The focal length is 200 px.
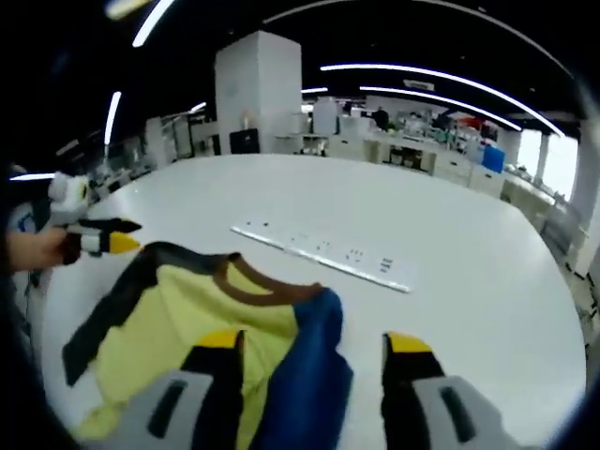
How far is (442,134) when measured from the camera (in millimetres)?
3703

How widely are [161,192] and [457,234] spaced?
91.4cm

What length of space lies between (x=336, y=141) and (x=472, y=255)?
2070 millimetres

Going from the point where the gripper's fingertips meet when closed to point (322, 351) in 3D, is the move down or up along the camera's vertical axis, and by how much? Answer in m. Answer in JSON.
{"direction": "down", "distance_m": 0.027}

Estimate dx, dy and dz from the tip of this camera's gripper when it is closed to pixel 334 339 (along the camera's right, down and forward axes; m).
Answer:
(0.009, 0.026, 0.019)

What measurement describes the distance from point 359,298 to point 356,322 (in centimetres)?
3.1

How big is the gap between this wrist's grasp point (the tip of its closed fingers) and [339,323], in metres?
0.040

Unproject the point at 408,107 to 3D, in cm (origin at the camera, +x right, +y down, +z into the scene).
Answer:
(268.3, -364.6, 395.2)

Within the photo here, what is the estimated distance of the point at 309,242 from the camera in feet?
0.956

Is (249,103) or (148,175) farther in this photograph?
(249,103)

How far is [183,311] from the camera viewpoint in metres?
0.171

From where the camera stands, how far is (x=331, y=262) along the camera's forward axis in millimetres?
254

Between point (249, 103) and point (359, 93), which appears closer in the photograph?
point (249, 103)

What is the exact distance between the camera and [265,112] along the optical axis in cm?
220.4

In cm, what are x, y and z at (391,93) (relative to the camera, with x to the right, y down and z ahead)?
(229.6, -415.8, 402.4)

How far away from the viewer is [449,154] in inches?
56.78

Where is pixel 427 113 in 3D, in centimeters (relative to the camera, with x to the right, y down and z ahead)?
(316.4, -340.8, 374.5)

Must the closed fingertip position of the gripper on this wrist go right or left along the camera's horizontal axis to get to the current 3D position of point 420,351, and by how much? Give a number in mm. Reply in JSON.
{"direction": "right", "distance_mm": 40}

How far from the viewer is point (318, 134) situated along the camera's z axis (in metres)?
2.043

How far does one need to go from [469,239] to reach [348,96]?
6.074 m

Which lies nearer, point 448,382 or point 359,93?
point 448,382

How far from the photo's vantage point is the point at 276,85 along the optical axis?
7.000 ft

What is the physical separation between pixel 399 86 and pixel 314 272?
614.2 centimetres

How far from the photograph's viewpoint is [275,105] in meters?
2.265

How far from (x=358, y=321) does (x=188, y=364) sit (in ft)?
0.517

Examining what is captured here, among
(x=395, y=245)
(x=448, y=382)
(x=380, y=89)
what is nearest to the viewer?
(x=448, y=382)

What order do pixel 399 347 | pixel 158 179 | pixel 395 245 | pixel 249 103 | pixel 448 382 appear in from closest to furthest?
pixel 448 382, pixel 399 347, pixel 395 245, pixel 158 179, pixel 249 103
